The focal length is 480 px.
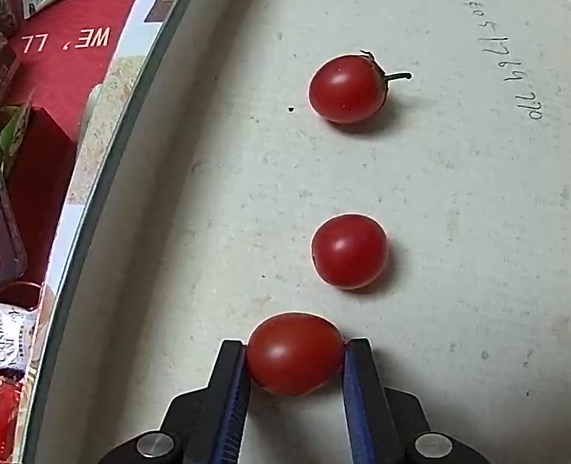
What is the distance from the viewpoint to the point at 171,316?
5.32 inches

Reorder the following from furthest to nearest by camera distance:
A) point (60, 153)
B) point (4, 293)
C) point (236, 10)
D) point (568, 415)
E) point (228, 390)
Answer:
point (60, 153) → point (4, 293) → point (236, 10) → point (568, 415) → point (228, 390)

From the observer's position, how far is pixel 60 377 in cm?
10.5

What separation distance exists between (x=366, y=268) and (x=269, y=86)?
0.074m

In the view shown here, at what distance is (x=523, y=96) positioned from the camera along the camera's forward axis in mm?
155

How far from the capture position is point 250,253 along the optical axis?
140mm

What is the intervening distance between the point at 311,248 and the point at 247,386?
1.57 inches

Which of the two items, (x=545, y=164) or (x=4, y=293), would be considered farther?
(x=4, y=293)

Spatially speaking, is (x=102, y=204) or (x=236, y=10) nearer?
(x=102, y=204)

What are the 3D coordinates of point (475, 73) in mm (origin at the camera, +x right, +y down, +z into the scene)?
(69, -58, 158)

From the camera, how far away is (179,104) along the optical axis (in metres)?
0.148

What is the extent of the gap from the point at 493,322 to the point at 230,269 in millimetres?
79

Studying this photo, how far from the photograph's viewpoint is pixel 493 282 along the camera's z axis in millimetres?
134

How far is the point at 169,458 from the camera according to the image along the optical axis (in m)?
0.074

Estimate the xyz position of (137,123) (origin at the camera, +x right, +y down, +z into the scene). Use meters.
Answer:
(-0.041, -0.030, 0.125)

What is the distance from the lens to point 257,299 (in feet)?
0.445

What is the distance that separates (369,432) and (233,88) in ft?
0.394

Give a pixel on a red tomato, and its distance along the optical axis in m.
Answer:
[294, 351], 0.110 m

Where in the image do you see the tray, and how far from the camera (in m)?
(448, 199), 0.143 m
